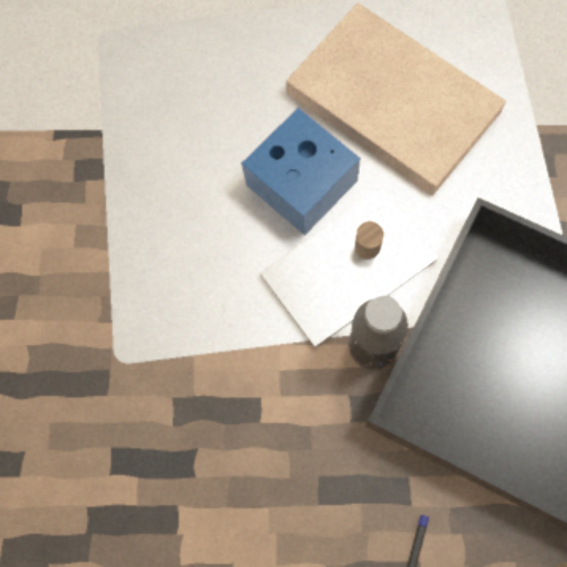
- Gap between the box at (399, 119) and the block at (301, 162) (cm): 2.9
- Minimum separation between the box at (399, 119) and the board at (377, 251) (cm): 3.0
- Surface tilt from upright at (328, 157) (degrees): 88
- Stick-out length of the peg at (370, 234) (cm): 3.6
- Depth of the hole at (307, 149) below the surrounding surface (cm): 1.9
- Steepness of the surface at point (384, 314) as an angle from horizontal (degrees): 0
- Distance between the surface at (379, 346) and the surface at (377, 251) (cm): 13.4
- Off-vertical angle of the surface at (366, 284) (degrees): 90
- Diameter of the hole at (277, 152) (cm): 1.6
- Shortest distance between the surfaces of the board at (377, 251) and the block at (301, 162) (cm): 0.7
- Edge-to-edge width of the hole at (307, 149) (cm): 2.0
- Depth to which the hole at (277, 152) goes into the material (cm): 2.6
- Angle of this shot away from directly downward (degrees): 17
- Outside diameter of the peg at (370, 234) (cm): 2.9
